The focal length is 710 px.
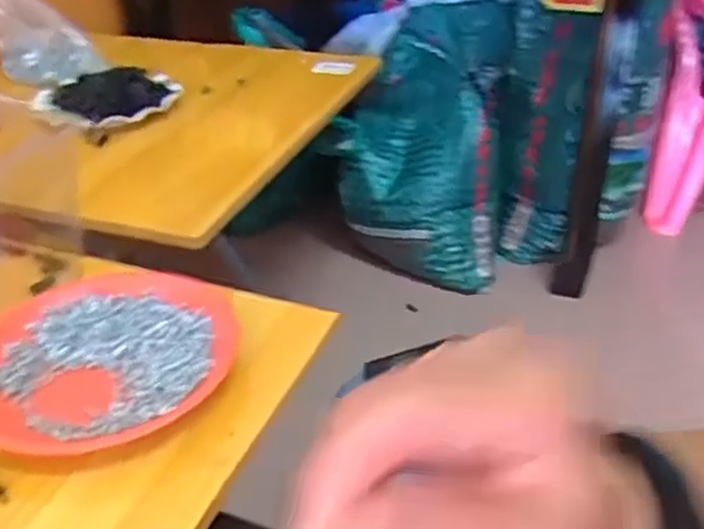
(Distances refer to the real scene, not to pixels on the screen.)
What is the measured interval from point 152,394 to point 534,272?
116.0 cm

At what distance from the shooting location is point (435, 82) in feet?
4.722

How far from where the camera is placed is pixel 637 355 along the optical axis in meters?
1.529

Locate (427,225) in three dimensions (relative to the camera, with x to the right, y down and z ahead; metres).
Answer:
(0.154, -0.079, 1.443)

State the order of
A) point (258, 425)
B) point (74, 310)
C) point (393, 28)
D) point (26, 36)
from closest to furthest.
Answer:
point (258, 425) < point (74, 310) < point (26, 36) < point (393, 28)

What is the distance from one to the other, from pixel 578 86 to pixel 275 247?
2.148ft

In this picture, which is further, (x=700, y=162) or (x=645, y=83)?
(x=700, y=162)

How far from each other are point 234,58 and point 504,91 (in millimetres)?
539

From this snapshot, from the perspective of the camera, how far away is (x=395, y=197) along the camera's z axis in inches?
56.69

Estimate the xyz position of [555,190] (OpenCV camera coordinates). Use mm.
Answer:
(438, -160, 1525)

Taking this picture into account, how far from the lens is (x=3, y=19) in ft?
3.414

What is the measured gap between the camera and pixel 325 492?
0.556 feet

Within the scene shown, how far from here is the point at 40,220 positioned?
0.728 meters

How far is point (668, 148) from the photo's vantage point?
1.652 m

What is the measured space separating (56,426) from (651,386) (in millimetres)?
1353

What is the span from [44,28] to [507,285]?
981mm

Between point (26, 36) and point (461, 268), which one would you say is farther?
point (461, 268)

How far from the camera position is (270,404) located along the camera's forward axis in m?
0.522

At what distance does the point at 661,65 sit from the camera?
127.6 cm

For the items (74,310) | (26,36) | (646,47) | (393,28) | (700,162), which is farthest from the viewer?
(700,162)

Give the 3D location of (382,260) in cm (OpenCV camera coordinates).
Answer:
(6.5, -0.8, 152.4)

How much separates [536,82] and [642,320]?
22.57 inches

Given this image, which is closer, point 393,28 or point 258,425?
point 258,425
